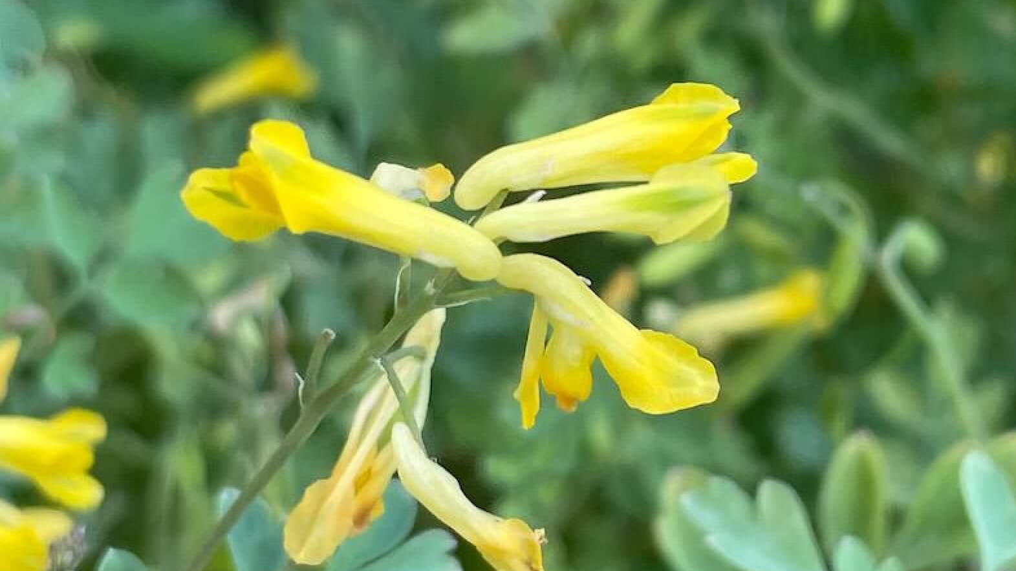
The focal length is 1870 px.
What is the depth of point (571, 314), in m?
0.095
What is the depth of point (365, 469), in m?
0.101
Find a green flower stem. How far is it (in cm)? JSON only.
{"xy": [299, 435], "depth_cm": 9.6}
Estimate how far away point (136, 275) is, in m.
0.134
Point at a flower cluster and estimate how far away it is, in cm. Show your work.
Position in the image: (565, 307)
Endpoints: (287, 526), (734, 108)
Span in the image = √((734 - 287)² + (526 - 108)²) = 612 px
Actual span ≈ 3.1 cm
Depth = focal length × actual span / span in the image = 1870 × 3.1 / 612 = 9.5 cm
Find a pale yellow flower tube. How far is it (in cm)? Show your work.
Position in the image: (328, 204)
Endpoints: (194, 172), (499, 254)
Span in the image = √((499 - 194)² + (254 - 172)²) = 316 px
Actual span ≈ 1.6 cm
Depth = focal length × actual span / span in the image = 1870 × 1.6 / 316 = 9.5 cm
